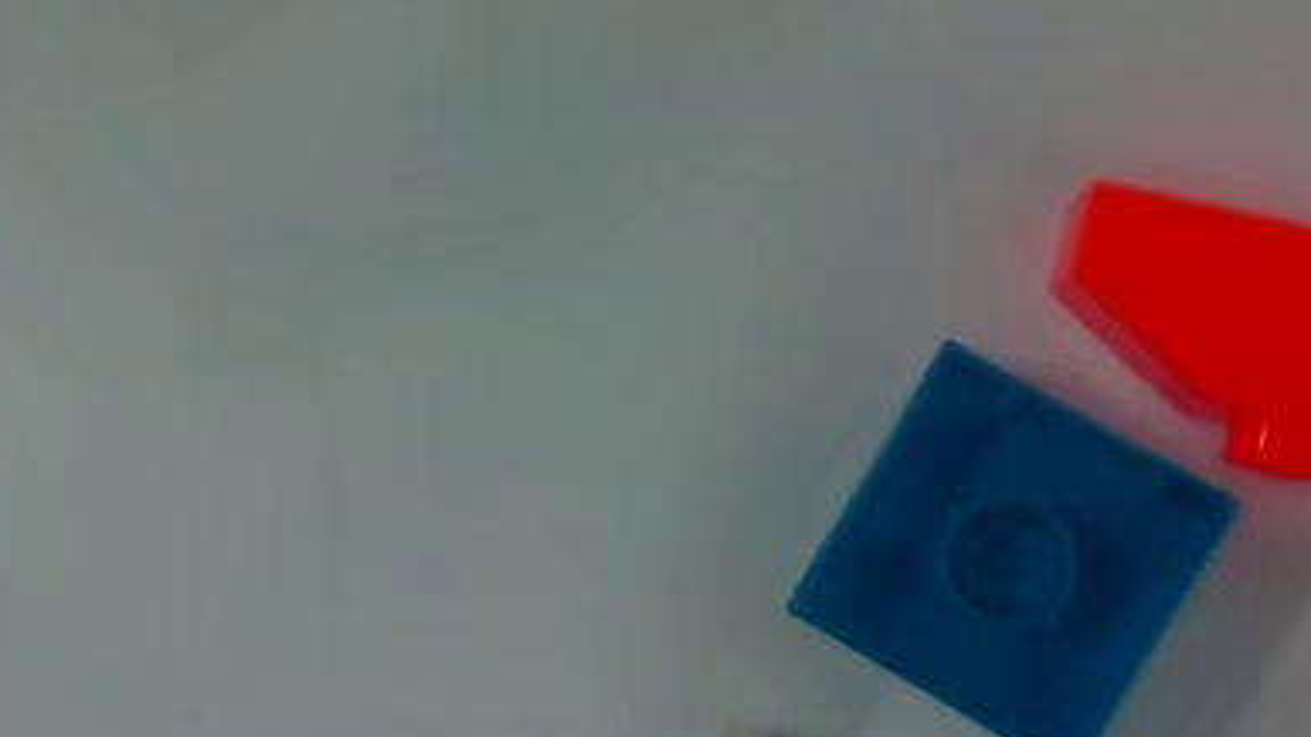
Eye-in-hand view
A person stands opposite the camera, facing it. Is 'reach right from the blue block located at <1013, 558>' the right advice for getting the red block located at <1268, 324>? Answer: no
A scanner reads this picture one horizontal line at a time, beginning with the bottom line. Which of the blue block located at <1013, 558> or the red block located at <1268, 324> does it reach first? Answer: the blue block
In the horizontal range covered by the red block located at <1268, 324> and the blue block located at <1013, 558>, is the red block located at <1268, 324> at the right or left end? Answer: right
